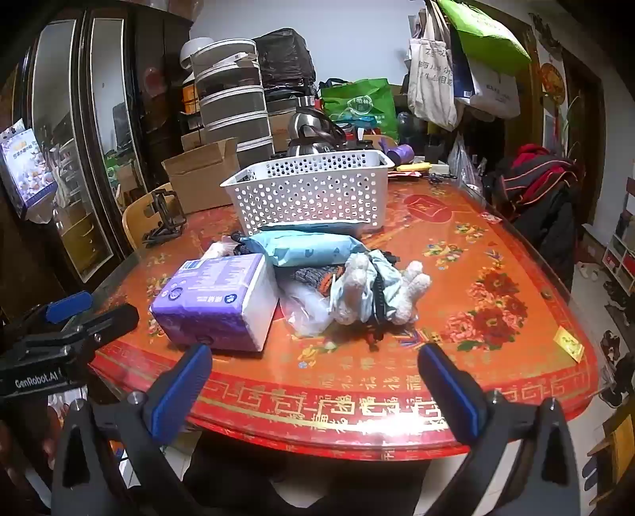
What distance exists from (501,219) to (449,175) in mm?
349

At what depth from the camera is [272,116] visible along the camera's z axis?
1068mm

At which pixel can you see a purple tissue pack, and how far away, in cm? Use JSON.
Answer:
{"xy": [218, 302], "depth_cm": 21.7}

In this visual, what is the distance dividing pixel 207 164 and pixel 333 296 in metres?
0.62

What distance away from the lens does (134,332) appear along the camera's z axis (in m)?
0.30

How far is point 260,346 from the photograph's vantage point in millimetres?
245

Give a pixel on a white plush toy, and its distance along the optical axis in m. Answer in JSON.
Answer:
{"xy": [356, 284], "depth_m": 0.211}

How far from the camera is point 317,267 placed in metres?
0.31

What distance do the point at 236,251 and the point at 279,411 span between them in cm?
25.0

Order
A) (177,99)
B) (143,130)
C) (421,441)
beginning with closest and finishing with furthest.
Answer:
(421,441) < (143,130) < (177,99)

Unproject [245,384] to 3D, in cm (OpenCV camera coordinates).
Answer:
(-7.2, 11.6, 22.6)

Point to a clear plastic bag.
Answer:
[310,310]

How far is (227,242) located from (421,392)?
1.370 feet

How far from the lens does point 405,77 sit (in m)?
1.26

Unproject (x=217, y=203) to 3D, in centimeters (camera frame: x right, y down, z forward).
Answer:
(-31.0, -21.8, 70.8)

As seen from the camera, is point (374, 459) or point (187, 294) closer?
point (374, 459)

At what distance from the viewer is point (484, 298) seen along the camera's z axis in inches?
10.60

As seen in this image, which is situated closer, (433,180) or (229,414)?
(229,414)

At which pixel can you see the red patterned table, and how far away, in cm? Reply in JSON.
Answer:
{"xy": [397, 425], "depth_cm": 17.0}

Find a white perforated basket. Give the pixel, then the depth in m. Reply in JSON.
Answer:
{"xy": [310, 191], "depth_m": 0.394}

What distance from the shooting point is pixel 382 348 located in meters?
0.24

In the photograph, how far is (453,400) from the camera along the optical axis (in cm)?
7.1

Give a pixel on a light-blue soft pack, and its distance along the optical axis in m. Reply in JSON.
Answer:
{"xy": [306, 248], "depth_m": 0.292}
